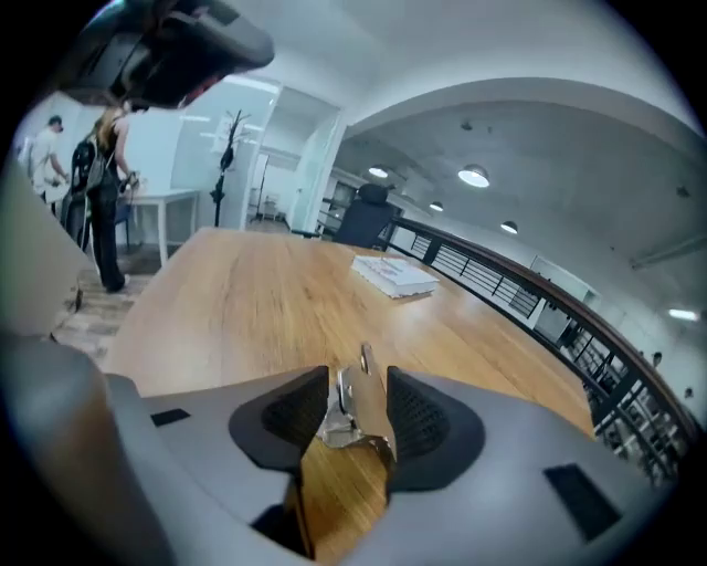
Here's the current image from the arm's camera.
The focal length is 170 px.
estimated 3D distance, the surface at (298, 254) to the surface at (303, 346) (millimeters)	332
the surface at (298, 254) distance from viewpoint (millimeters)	462
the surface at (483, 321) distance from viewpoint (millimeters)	457
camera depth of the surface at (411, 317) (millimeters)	340
